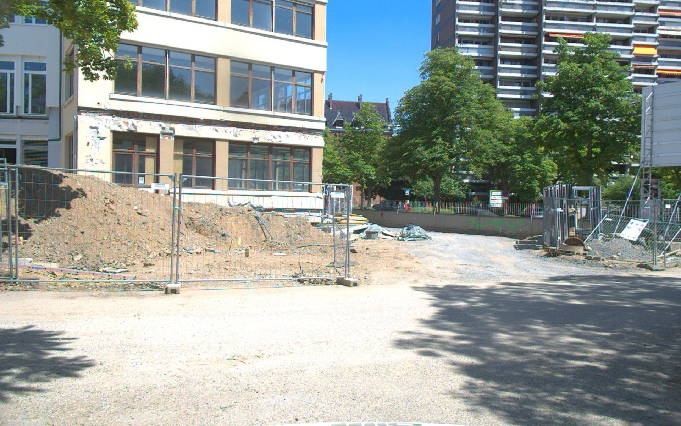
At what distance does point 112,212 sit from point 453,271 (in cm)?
940

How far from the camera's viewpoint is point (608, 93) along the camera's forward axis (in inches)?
1228

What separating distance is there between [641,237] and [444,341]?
19793mm

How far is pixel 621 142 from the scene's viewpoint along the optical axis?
3175cm

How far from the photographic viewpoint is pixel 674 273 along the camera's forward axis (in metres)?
15.6

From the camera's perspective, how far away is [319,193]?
3359 centimetres

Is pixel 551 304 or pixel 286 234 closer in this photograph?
pixel 551 304

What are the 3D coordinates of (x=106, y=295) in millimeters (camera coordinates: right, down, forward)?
(-4072, 1383, 9730)

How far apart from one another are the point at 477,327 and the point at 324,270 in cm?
660

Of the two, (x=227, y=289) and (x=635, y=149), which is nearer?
(x=227, y=289)

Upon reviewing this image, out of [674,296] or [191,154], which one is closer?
[674,296]

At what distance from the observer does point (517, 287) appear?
12.1 m

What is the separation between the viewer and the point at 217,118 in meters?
30.2

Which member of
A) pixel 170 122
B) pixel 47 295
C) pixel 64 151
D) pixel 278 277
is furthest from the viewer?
pixel 64 151

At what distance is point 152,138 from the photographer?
28.8 metres

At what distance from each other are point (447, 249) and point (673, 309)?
13122 millimetres

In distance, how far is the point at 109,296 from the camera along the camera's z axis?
9440 millimetres

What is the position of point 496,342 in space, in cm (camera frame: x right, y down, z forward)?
(179, 150, 681)

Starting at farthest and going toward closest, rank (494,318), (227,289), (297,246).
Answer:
1. (297,246)
2. (227,289)
3. (494,318)

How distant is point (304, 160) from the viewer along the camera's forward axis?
110ft

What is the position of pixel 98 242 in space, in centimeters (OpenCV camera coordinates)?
(-612, 77, 1413)

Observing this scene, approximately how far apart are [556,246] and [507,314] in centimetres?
1221

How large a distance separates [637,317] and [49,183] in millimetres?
14007
